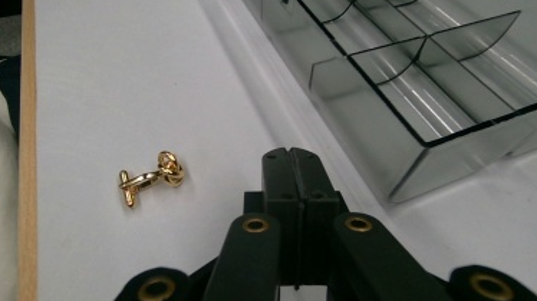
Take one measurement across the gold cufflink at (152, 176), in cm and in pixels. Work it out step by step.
Actual span ≈ 2.5 cm
Endpoints: (123, 191), (180, 163)
Span in the image = √((180 - 123)² + (191 - 163)²) = 64 px
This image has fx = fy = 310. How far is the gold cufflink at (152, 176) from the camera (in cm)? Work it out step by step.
Depth = focal length × actual span / span in the image = 310 × 2.5 / 64 = 12.1 cm
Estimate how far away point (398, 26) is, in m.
0.162
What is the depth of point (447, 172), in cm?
11.3
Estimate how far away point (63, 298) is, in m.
0.103
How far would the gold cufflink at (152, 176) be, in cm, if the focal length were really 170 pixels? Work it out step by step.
Depth = focal length × actual span / span in the image = 170 × 2.5 / 64 = 6.6 cm
